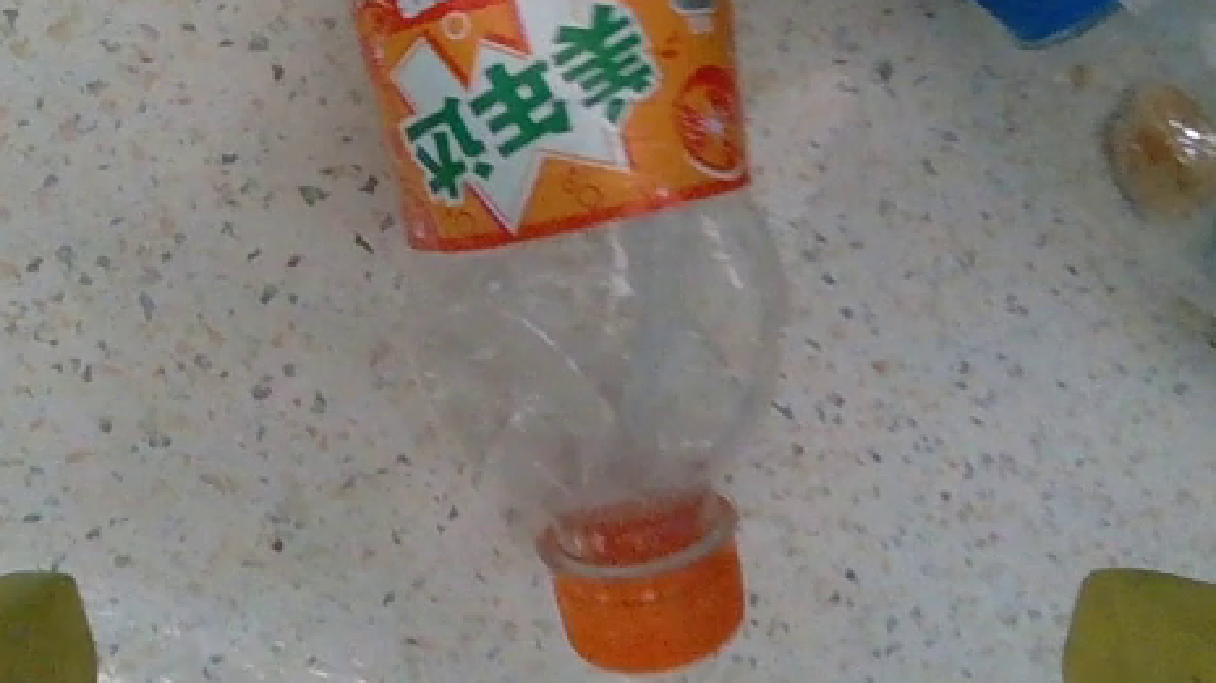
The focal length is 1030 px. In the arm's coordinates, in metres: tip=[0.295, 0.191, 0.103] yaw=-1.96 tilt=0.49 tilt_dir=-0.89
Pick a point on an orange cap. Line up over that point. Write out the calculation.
Orange cap: pixel (641, 600)
Spot straight below the gripper: (473, 467)
Error right in the image ≈ 0.024 m
Error up in the image ≈ -0.021 m
Image right, in the arm's axes = (cos(yaw), sin(yaw)) = (cos(-1.96), sin(-1.96)) = (-0.379, -0.925)
Image up, in the arm's axes = (-sin(yaw), cos(yaw)) = (0.925, -0.379)
Move = error right × image right + error up × image up = 0.024 × (-0.379, -0.925) + (-0.021) × (0.925, -0.379) = (-0.029, -0.014) m
New position = tip + move = (0.295, 0.191) + (-0.029, -0.014) = (0.266, 0.177) m
Distance to move = √((-0.029)² + (-0.014)²) = 0.032 m
Lined up to begin with (within 0.02 m)? 0.032 ≥ 0.02, so no
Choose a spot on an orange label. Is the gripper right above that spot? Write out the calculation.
Orange label: pixel (558, 105)
Spot straight below the gripper: (473, 467)
Error right in the image ≈ 0.006 m
Error up in the image ≈ 0.050 m
Image right, in the arm's axes = (cos(yaw), sin(yaw)) = (cos(-1.96), sin(-1.96)) = (-0.379, -0.925)
Image up, in the arm's axes = (-sin(yaw), cos(yaw)) = (0.925, -0.379)
Move = error right × image right + error up × image up = 0.006 × (-0.379, -0.925) + 0.050 × (0.925, -0.379) = (0.044, -0.025) m
New position = tip + move = (0.295, 0.191) + (0.044, -0.025) = (0.339, 0.166) m
Distance to move = √(0.044² + (-0.025)²) = 0.051 m
Lined up (within 0.02 m)? 0.051 ≥ 0.02, so no
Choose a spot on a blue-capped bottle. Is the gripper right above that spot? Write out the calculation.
Blue-capped bottle: pixel (1212, 105)
Spot straight below the gripper: (473, 467)
Error right in the image ≈ 0.128 m
Error up in the image ≈ 0.054 m
Image right, in the arm's axes = (cos(yaw), sin(yaw)) = (cos(-1.96), sin(-1.96)) = (-0.379, -0.925)
Image up, in the arm's axes = (-sin(yaw), cos(yaw)) = (0.925, -0.379)
Move = error right × image right + error up × image up = 0.128 × (-0.379, -0.925) + 0.054 × (0.925, -0.379) = (0.001, -0.139) m
New position = tip + move = (0.295, 0.191) + (0.001, -0.139) = (0.296, 0.052) m
Distance to move = √(0.001² + (-0.139)²) = 0.139 m
Lined up (within 0.02 m)? 0.139 ≥ 0.02, so no
